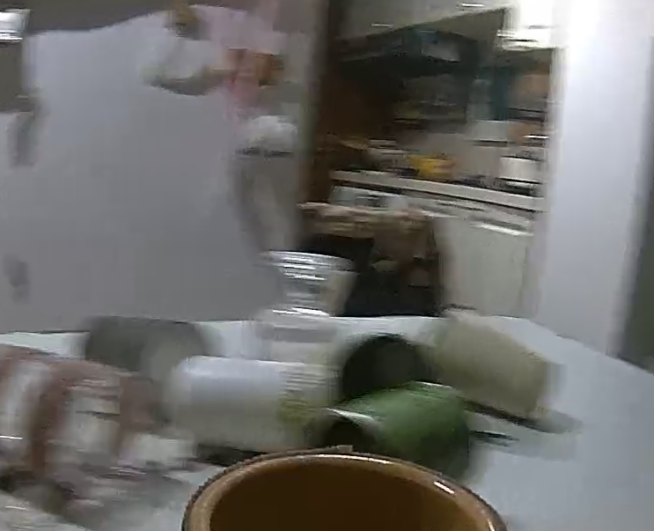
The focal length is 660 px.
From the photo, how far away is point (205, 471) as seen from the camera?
0.393 metres

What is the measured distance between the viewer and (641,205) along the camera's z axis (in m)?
1.778

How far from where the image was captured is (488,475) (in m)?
0.415

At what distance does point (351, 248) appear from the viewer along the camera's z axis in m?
1.550

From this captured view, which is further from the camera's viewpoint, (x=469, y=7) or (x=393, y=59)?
(x=393, y=59)

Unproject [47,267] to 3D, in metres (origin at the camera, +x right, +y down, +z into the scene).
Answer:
(-0.542, -0.016, 1.206)

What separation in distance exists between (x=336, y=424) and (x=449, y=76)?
3274 mm

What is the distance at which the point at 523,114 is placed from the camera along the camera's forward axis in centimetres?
232.0

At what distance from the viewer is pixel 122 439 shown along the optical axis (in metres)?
0.368

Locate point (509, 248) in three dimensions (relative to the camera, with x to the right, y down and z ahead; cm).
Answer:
(64.8, -7.4, 230.2)

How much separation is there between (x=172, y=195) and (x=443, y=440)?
1.058m

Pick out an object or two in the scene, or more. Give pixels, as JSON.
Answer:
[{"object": "clear banded glass", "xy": [54, 425]}]

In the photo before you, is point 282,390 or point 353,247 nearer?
point 282,390

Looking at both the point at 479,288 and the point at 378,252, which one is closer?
the point at 378,252

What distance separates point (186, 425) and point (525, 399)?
276mm

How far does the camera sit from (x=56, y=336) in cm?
64.6

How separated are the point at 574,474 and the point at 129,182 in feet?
3.443

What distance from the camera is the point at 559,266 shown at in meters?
2.074
